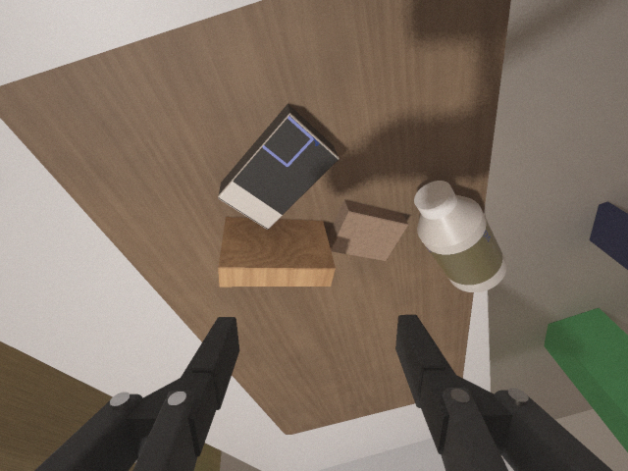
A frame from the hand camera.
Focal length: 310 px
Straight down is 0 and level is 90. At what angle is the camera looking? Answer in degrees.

~39 degrees.

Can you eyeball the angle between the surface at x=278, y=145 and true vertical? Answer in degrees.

~90 degrees.

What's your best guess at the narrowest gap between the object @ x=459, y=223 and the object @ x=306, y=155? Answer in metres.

~0.08 m.

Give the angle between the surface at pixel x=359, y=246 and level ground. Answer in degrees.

~0 degrees.

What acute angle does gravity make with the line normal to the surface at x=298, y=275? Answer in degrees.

~0 degrees.

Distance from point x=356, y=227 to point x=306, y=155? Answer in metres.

~0.08 m.

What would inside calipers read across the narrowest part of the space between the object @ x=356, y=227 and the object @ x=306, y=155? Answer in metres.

~0.04 m.

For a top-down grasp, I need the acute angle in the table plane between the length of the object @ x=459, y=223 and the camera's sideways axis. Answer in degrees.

~53 degrees.

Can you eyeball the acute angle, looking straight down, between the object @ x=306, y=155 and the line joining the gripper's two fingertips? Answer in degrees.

~45 degrees.

